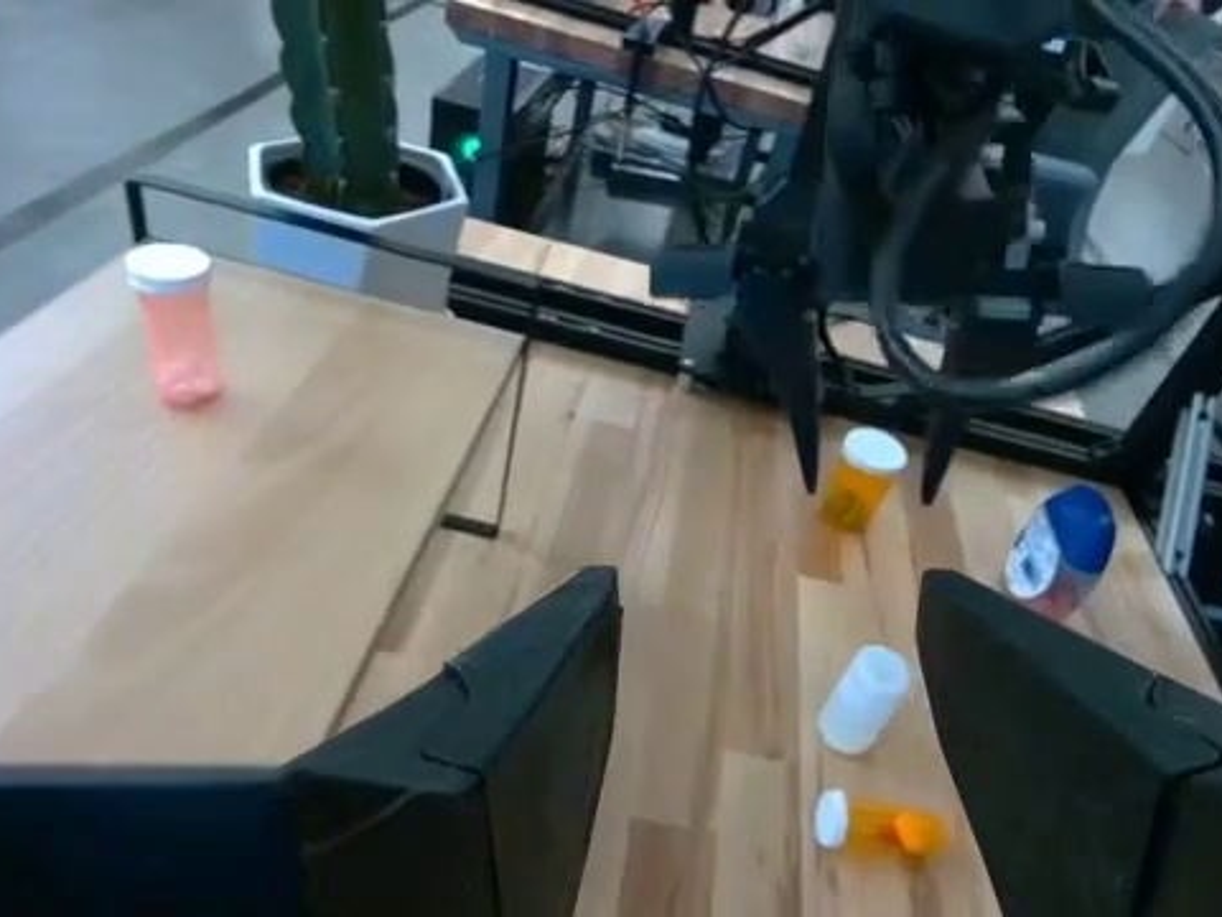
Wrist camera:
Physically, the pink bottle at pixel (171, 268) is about 0.065 m in length.
